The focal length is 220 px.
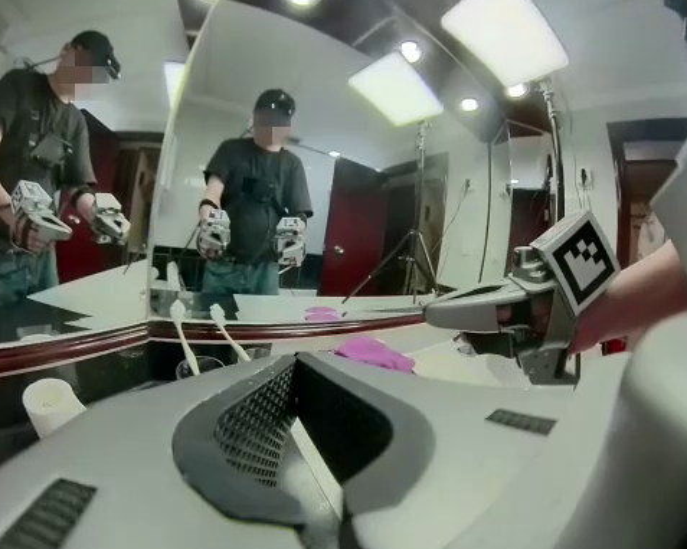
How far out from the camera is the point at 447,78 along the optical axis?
2.709 feet

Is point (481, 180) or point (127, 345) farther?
point (481, 180)

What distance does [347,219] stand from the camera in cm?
203.0

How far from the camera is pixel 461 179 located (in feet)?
5.057

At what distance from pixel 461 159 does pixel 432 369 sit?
1.616 meters

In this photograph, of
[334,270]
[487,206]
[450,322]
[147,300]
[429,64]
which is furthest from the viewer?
[334,270]

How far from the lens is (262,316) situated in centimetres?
78.4

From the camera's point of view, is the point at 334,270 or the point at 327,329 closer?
the point at 327,329

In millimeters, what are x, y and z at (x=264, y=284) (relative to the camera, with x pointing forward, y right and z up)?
(1034, -391, -57)

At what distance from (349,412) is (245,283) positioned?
1.014 meters

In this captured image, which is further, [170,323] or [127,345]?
[170,323]

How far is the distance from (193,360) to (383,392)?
34.2 cm

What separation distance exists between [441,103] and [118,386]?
143.8 centimetres

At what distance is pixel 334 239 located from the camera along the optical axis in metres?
1.992

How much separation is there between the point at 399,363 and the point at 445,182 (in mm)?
1698

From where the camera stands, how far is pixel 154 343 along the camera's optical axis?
287 mm

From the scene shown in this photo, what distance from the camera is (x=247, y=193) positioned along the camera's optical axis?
0.874m

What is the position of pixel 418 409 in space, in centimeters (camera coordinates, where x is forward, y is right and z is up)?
(6.0, 2.3, -3.9)

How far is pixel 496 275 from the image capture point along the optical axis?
1.418 meters

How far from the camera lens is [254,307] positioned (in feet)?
2.802

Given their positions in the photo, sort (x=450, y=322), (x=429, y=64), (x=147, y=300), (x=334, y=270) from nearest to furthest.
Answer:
(x=450, y=322)
(x=147, y=300)
(x=429, y=64)
(x=334, y=270)

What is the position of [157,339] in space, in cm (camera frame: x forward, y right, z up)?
(28.7, -31.2, -12.6)

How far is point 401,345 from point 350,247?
152.6 centimetres
